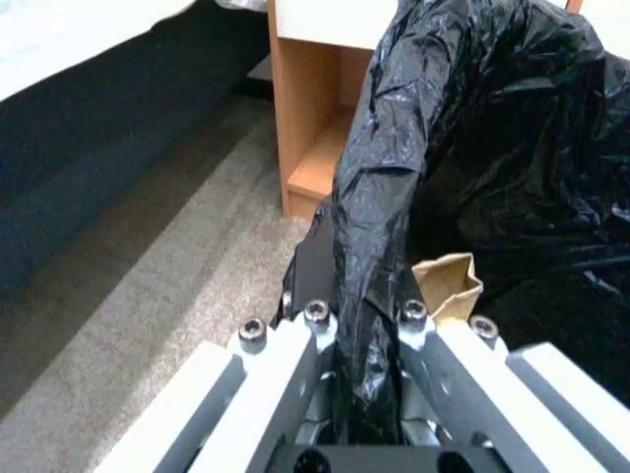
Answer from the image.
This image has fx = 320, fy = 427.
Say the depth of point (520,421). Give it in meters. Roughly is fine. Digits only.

0.06

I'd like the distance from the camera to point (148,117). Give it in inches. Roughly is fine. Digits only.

18

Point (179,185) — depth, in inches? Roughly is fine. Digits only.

30

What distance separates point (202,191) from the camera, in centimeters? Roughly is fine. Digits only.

75

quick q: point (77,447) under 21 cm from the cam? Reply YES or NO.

NO

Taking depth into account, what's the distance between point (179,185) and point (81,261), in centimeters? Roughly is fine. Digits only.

23

